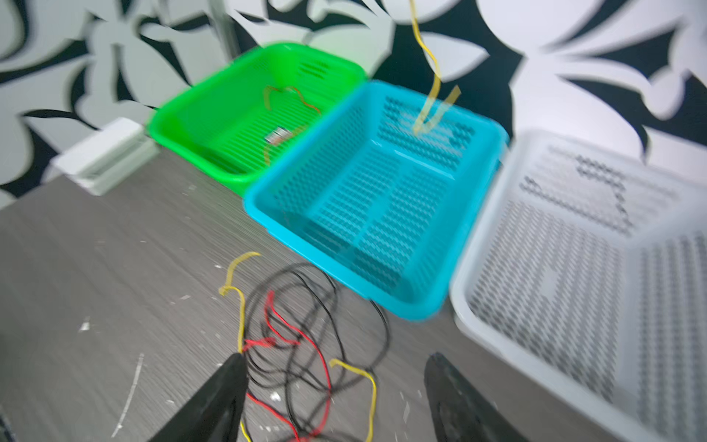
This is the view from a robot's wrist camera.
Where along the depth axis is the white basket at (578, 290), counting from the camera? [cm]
35.1 centimetres
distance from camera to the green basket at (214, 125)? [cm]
50.6 centimetres
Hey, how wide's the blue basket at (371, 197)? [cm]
25.7 centimetres
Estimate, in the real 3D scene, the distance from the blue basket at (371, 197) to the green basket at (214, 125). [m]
0.349 metres
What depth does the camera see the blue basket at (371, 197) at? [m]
0.447 metres
